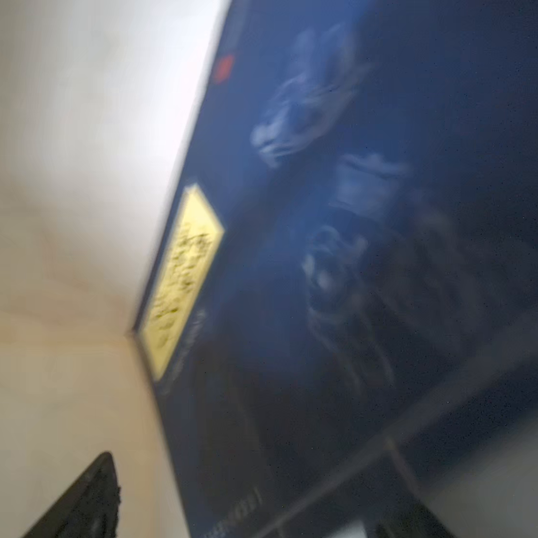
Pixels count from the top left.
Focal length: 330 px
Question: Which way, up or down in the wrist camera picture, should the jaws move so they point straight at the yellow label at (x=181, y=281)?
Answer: Up.

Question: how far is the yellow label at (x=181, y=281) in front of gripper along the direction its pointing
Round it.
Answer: 8 centimeters.

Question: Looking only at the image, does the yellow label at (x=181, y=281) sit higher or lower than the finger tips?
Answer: Higher.

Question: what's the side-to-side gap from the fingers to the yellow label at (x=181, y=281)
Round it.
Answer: Left 2 centimeters.

